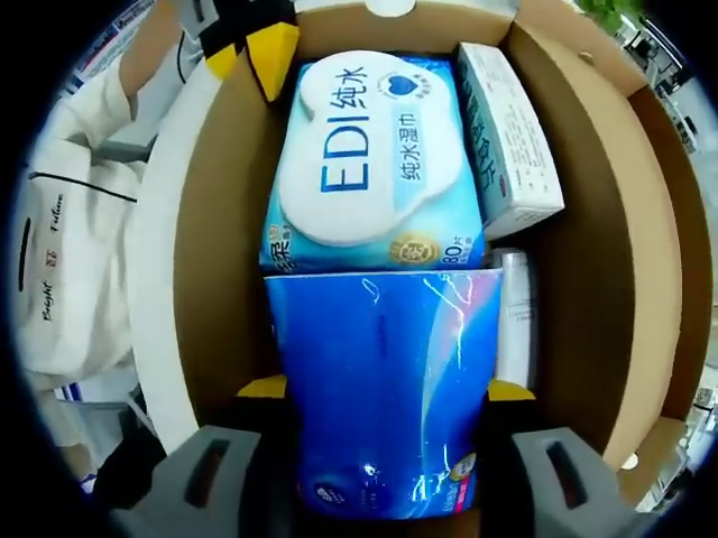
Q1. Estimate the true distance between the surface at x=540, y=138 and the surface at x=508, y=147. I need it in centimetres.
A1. 2.2 cm.

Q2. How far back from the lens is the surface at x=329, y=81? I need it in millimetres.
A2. 82 mm.

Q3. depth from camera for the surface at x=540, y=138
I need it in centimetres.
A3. 7.5 cm.

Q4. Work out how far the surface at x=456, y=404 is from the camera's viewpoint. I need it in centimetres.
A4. 7.2 cm.

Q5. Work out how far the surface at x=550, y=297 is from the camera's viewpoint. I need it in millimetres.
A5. 96 mm.

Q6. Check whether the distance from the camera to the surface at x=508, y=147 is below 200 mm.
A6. Yes.

